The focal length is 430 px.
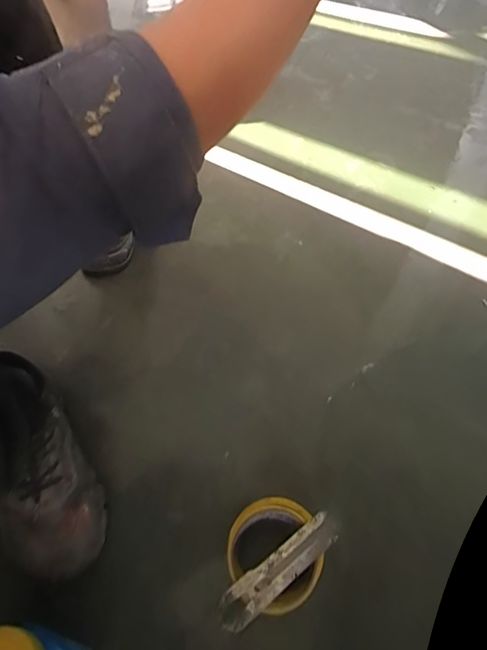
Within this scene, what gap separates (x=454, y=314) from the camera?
643 millimetres

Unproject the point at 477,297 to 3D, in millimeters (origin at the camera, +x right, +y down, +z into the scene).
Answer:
(363, -43, 659)

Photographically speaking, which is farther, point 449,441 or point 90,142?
point 449,441

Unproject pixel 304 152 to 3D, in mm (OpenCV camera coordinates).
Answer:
(135, -382, 944)

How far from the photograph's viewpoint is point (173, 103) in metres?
0.162

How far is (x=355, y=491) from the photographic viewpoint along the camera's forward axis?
1.651 ft

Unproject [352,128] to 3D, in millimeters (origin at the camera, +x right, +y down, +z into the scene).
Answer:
(259, -469, 1015)

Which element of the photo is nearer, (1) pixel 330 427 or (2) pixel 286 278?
(1) pixel 330 427

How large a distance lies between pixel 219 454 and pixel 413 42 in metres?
1.452

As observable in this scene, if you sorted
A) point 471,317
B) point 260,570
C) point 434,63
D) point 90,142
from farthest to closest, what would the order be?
point 434,63
point 471,317
point 260,570
point 90,142

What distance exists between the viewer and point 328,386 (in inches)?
22.76

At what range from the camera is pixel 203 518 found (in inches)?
26.43

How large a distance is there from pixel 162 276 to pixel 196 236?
0.322ft

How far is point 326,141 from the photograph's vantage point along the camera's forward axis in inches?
38.55

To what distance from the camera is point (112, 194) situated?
16.7 cm

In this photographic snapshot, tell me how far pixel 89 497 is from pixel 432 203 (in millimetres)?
761

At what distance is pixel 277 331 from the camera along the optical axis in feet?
2.064

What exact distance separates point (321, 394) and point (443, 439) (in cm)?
16.0

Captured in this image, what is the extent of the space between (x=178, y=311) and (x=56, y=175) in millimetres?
527

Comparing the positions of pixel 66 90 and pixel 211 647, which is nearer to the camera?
pixel 66 90

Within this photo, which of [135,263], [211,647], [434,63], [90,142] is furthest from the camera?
[434,63]

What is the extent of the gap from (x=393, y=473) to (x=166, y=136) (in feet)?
1.578

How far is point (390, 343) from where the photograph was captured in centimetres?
61.7
